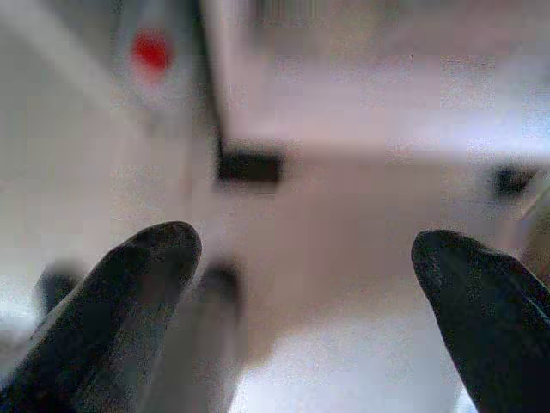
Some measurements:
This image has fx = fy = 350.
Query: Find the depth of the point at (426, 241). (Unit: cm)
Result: 9.7 cm
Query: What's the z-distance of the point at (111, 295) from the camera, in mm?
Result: 64 mm
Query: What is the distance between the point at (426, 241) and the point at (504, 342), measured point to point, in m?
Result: 0.035 m
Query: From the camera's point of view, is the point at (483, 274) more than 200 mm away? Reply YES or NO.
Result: NO
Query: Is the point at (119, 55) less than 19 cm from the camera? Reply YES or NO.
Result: NO
